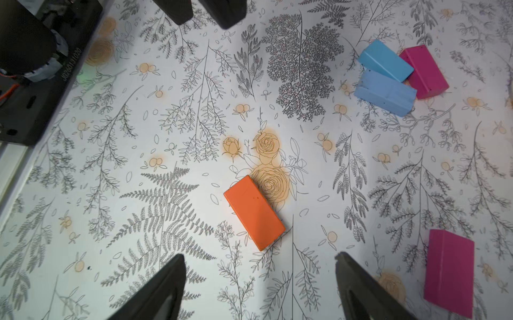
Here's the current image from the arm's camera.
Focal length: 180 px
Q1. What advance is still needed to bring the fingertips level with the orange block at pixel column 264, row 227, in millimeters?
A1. Roughly 57 millimetres

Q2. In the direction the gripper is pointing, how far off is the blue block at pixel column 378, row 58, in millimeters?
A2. Roughly 188 millimetres

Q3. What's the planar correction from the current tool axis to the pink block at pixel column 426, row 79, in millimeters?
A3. Right: 193 millimetres, then up: 75 millimetres

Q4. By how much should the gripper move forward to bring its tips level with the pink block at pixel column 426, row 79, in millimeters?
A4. Roughly 166 millimetres

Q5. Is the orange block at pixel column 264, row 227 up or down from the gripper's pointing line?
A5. Down

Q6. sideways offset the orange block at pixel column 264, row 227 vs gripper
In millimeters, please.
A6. Right: 4 millimetres

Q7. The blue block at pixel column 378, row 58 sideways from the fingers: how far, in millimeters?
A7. Right: 144 millimetres

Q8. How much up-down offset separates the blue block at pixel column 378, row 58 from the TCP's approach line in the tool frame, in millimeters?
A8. Up: 95 millimetres

